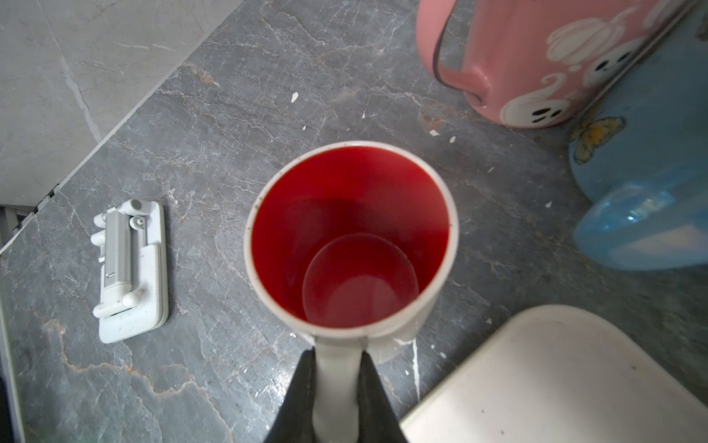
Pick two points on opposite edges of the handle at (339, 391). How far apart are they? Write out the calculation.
True size ≈ 1.2 cm
Edge pixels: (315, 390), (356, 392)
Apparent size = √((356 - 315)² + (392 - 390)²) = 41 px
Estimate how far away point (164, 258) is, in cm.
22.5
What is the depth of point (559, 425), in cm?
13.2
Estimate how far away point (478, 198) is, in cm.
17.0
